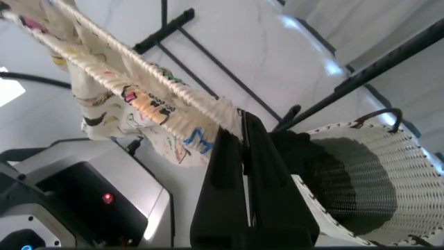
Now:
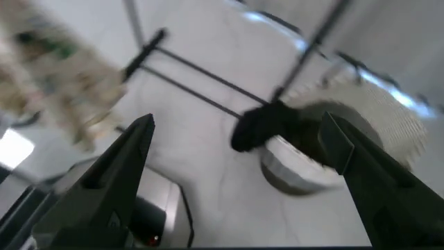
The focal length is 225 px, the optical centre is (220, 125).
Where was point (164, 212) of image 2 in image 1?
[146, 220]
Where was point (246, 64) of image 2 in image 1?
[269, 72]
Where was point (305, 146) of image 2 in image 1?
[309, 175]
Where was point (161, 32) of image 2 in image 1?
[189, 13]
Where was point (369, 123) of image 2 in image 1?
[387, 173]
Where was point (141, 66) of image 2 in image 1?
[159, 44]
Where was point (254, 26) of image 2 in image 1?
[286, 31]
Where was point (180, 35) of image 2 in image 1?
[207, 21]
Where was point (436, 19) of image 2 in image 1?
out of view
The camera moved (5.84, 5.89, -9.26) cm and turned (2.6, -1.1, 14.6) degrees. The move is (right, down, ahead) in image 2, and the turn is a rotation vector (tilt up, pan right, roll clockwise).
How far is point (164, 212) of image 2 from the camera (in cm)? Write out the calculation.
In image 1: (146, 220)
Lens distortion: small
Corrected for the turn = (146, 220) rotated by (-2.6, 1.1, -14.6) degrees = (177, 247)
Disparity in y = 247 - 212 = 35 px
Pixels from centre = 247 - 125 = 122 px
Depth = (focal length · move down - pixels from centre · move ahead) / disparity = (225 · 5.89 - 122 · (-9.26)) / 35 = (1325.25 - (-1129.72)) / 35 = 2454.97 / 35 = 70.1 cm
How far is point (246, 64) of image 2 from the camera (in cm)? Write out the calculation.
In image 1: (269, 72)
Lens distortion: small
Corrected for the turn = (269, 72) rotated by (-2.6, 1.1, -14.6) degrees = (259, 71)
Disparity in x = 259 - 246 = 13 px
Pixels from centre = 259 - 220 = 39 px
Depth = (focal length · move right - pixels from centre · move ahead) / disparity = (225 · 5.84 - 39 · (-9.26)) / 13 = (1314 - (-361.14)) / 13 = 1675.14 / 13 = 128.9 cm
